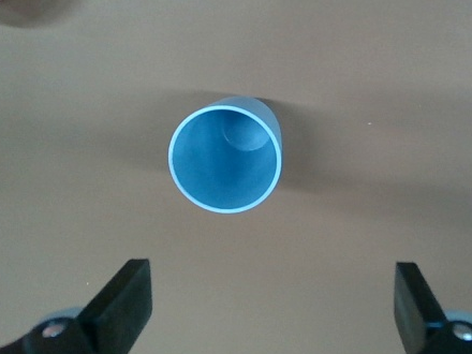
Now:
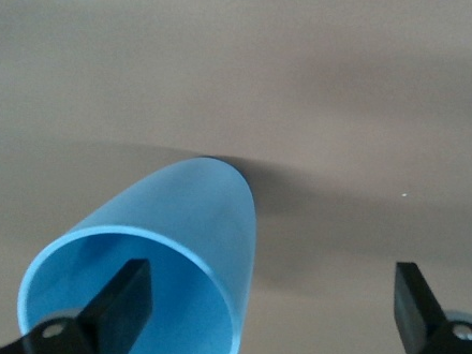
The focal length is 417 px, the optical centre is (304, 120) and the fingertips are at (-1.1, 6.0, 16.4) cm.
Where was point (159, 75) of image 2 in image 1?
[218, 45]
